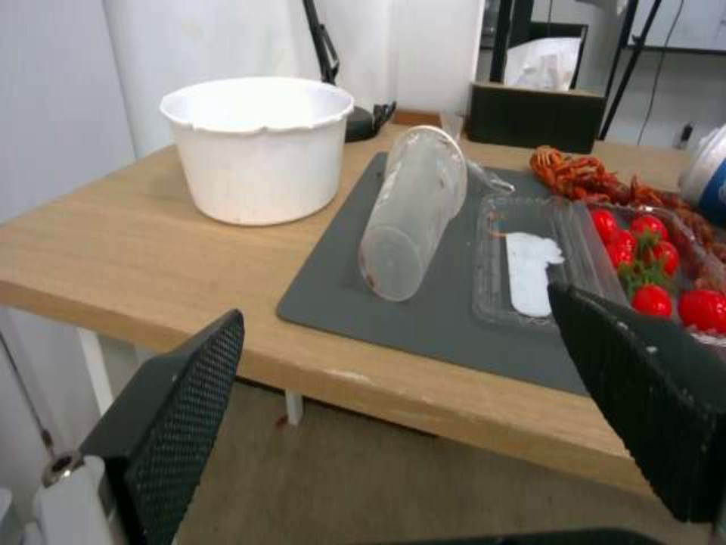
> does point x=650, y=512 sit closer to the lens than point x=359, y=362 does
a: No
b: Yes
a
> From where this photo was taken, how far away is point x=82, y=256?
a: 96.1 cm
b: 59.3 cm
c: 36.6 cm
c
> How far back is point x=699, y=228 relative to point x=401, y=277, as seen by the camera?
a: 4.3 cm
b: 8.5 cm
b
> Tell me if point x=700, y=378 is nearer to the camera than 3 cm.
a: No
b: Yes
a
